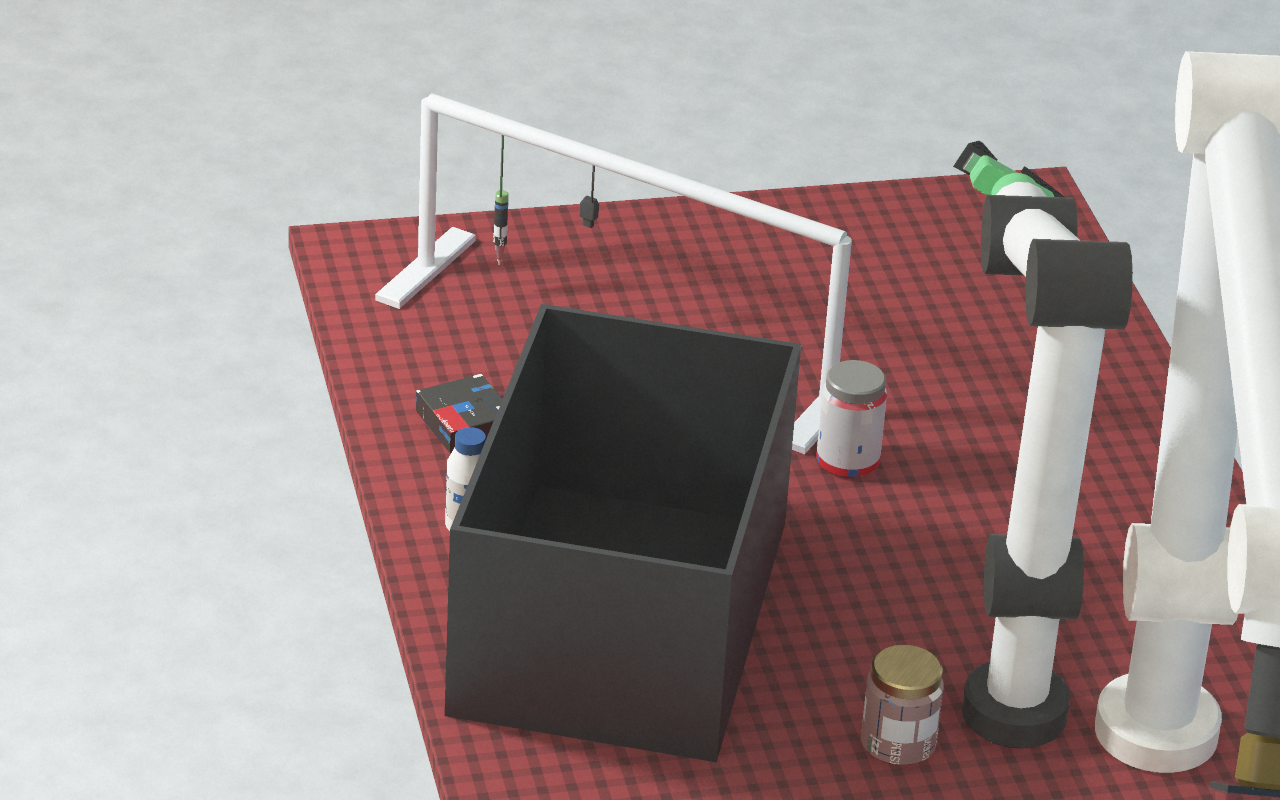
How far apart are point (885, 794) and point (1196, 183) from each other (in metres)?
0.64

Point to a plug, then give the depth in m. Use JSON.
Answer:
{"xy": [589, 211], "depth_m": 4.150}

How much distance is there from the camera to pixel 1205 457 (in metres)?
3.53

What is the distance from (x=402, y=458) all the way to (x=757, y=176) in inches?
87.43

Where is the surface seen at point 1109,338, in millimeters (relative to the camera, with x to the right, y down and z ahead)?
(509, -67, 4274)

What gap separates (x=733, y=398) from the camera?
388.7 centimetres

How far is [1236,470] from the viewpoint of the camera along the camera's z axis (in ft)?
13.40

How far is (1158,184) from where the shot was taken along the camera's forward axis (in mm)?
6210

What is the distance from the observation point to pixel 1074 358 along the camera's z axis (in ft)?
11.29

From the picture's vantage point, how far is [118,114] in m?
6.22

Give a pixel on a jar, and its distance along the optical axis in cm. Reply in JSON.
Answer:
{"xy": [852, 419], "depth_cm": 399.0}

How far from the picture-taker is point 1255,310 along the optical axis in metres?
3.30

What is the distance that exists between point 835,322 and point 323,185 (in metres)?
2.16

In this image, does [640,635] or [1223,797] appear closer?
[1223,797]

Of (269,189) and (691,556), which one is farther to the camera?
(269,189)

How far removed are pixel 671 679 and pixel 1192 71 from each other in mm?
735

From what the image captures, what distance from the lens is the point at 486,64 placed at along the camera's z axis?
6407 mm

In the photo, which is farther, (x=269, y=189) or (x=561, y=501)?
(x=269, y=189)

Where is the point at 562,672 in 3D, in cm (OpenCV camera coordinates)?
(-7.2, 25.1, 363.9)
